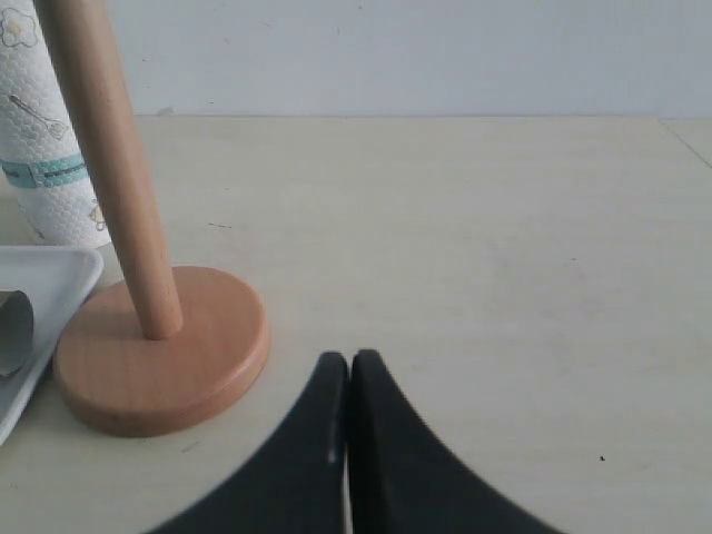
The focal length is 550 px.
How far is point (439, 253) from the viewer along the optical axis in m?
0.44

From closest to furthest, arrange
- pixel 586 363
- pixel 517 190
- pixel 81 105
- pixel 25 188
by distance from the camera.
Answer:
1. pixel 81 105
2. pixel 586 363
3. pixel 25 188
4. pixel 517 190

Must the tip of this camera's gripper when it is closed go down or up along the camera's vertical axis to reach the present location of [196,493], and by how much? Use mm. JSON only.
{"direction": "down", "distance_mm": 94}

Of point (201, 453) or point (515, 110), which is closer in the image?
point (201, 453)

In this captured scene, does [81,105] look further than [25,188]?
No

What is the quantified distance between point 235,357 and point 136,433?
0.214 feet

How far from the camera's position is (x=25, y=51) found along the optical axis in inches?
14.10

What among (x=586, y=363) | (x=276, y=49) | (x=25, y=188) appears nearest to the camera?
(x=586, y=363)

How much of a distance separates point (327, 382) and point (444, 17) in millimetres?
566

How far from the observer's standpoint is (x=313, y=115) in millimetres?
662

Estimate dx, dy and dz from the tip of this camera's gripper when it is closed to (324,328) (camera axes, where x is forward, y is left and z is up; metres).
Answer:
(0.251, 0.020, -0.026)

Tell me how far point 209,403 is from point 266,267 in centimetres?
13.7

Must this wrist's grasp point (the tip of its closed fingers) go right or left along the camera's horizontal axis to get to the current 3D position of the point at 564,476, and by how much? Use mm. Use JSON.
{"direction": "right", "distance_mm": 108}

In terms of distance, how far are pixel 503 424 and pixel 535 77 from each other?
0.45 meters

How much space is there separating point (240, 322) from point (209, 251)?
113mm

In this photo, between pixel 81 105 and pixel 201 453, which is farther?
pixel 201 453

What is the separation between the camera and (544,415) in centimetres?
31.3

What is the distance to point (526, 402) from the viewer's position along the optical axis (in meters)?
0.32

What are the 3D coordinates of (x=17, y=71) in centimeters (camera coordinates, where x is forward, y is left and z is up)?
(36.2, 22.0, 11.2)

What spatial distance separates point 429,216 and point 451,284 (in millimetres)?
94

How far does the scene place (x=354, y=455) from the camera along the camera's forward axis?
0.10 meters

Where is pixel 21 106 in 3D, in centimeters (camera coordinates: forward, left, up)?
(37.4, 22.5, 9.3)

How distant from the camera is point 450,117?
65.9 centimetres

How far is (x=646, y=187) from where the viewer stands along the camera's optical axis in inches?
20.44

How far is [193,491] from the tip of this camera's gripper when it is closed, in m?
0.20

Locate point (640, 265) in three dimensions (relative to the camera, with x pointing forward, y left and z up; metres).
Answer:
(0.424, -0.219, -0.017)

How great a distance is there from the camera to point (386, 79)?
63.3 cm
